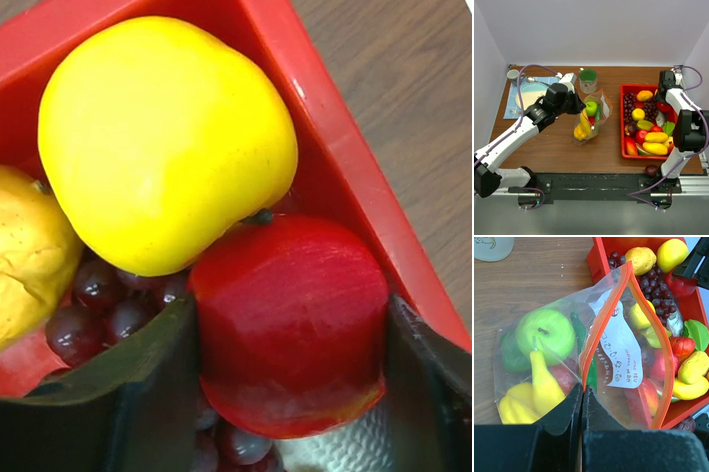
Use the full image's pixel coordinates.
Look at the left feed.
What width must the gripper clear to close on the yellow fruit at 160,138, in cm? 7.0 centimetres
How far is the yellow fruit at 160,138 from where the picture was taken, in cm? 11.5 centimetres
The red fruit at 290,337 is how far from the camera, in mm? 128 millimetres
